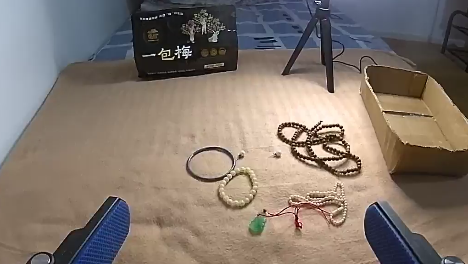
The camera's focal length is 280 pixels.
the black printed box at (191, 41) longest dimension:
23 cm
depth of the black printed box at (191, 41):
60 cm
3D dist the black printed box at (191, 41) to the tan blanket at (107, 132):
27 cm
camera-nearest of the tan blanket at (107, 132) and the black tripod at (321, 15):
The tan blanket
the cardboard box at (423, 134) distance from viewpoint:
45 cm
